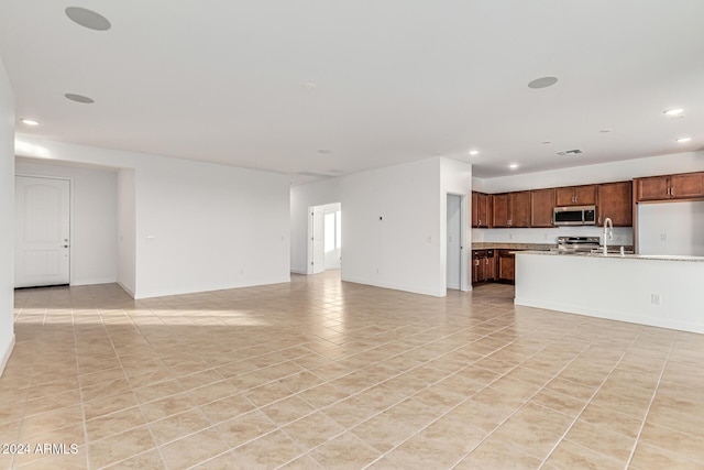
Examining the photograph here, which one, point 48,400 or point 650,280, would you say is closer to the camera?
point 48,400

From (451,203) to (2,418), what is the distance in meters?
7.36

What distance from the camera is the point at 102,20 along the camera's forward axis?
2.45 m

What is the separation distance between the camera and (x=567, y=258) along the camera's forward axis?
5.49 m

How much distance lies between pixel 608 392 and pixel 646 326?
2.69 meters

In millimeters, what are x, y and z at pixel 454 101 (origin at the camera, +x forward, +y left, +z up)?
(3918, -1144, 1480)

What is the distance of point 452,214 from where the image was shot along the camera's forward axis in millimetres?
7805

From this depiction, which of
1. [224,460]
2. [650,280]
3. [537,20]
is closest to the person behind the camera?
[224,460]

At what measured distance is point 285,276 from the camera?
875cm

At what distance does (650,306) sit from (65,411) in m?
6.42

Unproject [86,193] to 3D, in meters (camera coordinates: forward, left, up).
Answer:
(7.97, 6.01, 0.95)

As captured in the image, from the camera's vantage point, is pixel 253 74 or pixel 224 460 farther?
pixel 253 74

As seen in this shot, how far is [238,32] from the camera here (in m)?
2.58

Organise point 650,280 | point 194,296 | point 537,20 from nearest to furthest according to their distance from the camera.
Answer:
point 537,20
point 650,280
point 194,296

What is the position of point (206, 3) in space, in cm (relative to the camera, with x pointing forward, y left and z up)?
(226, 93, 148)

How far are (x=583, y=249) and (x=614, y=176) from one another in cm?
161

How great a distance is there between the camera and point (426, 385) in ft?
9.36

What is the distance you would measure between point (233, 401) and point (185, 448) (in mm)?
579

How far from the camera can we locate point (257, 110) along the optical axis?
13.9 feet

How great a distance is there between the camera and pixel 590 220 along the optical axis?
7.38m

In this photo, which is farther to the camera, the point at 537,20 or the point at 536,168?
the point at 536,168

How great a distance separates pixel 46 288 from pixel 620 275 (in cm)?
1055

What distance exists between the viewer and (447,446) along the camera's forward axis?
206 centimetres
